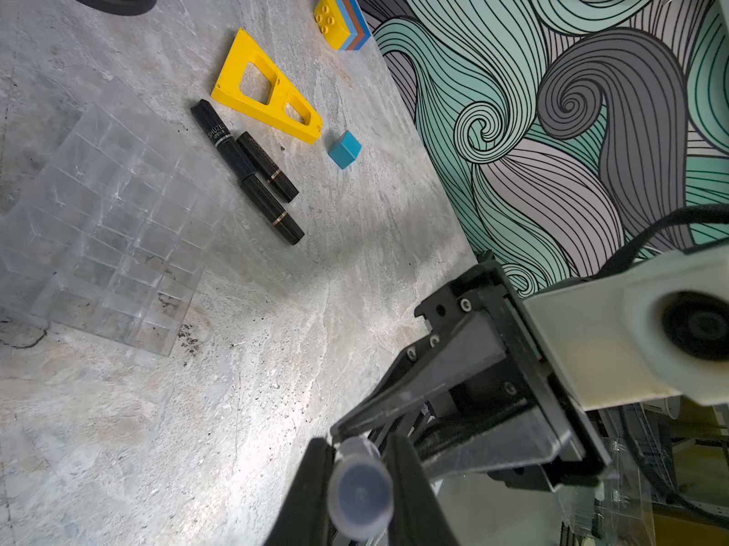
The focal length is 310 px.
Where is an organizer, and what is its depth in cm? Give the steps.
Position in the image: (87, 226)
Edge pixels: (58, 323), (192, 145)
Span in pixels = √((192 - 58)² + (323 - 145)²) = 223 px
True span ≈ 17.6 cm
Distance = focal length · true span / span in pixels = 310 · 17.6 / 223 = 24.5 cm
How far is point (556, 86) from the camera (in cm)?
52.0
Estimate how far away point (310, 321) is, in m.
0.34
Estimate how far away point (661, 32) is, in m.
0.43
